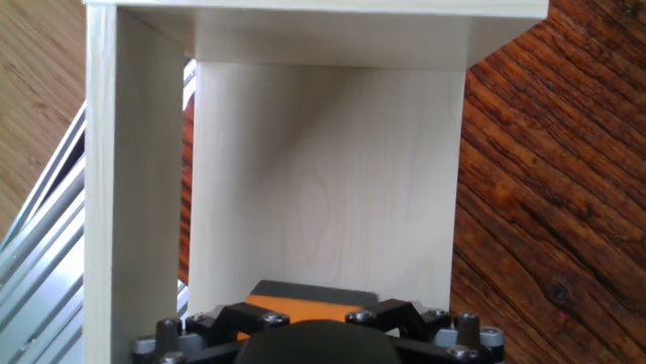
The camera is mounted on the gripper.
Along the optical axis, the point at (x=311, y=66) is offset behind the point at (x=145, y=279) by 2.6 in.
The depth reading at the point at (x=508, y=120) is 21.1 in.
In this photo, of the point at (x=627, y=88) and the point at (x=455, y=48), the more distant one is the point at (x=627, y=88).
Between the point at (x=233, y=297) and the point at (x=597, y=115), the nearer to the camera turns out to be the point at (x=233, y=297).
